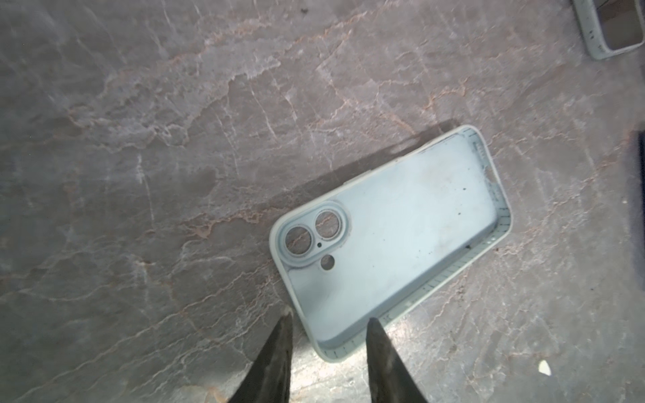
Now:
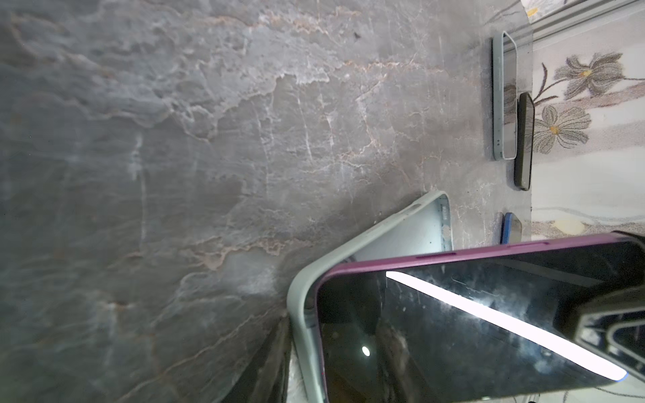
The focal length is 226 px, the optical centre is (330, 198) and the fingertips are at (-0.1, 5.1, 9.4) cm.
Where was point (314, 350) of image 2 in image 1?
[294, 293]
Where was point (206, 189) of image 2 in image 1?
[188, 181]
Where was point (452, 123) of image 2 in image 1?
[478, 42]
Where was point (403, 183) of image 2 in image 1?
[403, 133]
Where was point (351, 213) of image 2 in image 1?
[333, 177]
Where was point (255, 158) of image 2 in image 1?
[222, 149]
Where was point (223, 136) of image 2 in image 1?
[193, 140]
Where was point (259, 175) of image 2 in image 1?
[228, 162]
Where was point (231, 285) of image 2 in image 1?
[221, 248]
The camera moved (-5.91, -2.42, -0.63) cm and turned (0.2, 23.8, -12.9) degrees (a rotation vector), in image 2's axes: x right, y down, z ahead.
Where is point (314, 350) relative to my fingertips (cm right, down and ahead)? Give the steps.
Same point in image 1: (294, 293)
Lens distortion: small
Without the rotation = (294, 293) rotated by (-0.2, -23.8, 12.9) degrees = (158, 288)
Disparity in x = 158 - 314 = -156 px
Pixels from centre = 158 - 330 = -172 px
Depth = (focal length × move right - pixels from centre × move ahead) / disparity = (226 × (-5.91) - (-172) × (-0.63)) / (-156) = (-1335.66 - 108.36) / (-156) = -1444.02 / (-156) = 9.3 cm
Right of the camera ≈ -0.7 cm
Down from the camera ≈ 5.9 cm
Offset = (right, down, depth) - fingertips = (-0.7, 5.9, 9.3) - (-0.1, 5.1, 9.4) = (-0.6, 0.8, -0.1) cm
Between the fingers? yes
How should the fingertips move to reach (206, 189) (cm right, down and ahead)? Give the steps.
Same point in image 1: (188, 181)
Lens distortion: small
Without the rotation = (188, 181) rotated by (-0.2, -23.8, 12.9) degrees = (11, 113)
Disparity in x = 11 - 206 = -195 px
Pixels from centre = 11 - 330 = -319 px
Depth = (focal length × move right - pixels from centre × move ahead) / disparity = (226 × (-5.91) - (-319) × (-0.63)) / (-195) = (-1335.66 - 200.97) / (-195) = -1536.63 / (-195) = 7.9 cm
Right of the camera = (x - centre x) × depth / focal length = (206 - 330) × 7.9 / 226 = -4.3 cm
Down from the camera = (y - centre y) × depth / focal length = (189 - 198) × 7.9 / 226 = -0.3 cm
Offset = (right, down, depth) - fingertips = (-4.3, -0.3, 7.9) - (-0.1, 5.1, 9.4) = (-4.2, -5.4, -1.5) cm
Between the fingers? no
